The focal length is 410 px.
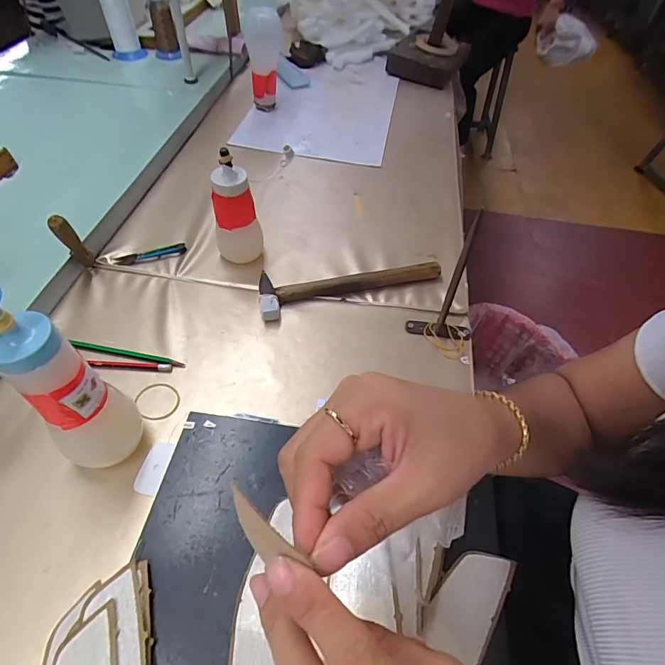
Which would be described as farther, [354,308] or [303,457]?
[354,308]

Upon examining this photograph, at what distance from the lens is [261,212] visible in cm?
64.8

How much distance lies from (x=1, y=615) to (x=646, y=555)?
45.7 centimetres

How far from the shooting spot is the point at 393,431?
0.178 meters

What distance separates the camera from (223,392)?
459 millimetres

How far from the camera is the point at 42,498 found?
1.256ft

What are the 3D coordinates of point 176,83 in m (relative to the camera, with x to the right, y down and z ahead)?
(-0.341, -0.544, 0.896)

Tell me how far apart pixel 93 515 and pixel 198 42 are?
3.444 ft

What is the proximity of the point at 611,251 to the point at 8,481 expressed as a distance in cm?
207.6

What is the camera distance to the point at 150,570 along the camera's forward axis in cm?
33.0

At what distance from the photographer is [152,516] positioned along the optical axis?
0.355 metres

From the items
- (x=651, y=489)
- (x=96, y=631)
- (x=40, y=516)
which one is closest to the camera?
(x=651, y=489)

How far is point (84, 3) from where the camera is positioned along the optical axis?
90.0 cm

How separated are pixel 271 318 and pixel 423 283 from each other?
217 millimetres

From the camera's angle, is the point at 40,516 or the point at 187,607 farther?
the point at 40,516

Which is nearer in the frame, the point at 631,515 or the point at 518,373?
the point at 631,515

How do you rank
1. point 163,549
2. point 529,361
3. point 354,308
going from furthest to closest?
point 529,361
point 354,308
point 163,549

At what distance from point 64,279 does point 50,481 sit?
28.4 centimetres

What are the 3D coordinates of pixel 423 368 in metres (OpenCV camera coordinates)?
(0.110, 0.043, 0.495)

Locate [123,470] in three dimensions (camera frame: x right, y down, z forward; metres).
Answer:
(-0.205, 0.135, 0.401)

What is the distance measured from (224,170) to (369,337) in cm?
27.1

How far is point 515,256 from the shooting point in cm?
166.2

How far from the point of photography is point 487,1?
69.39 inches
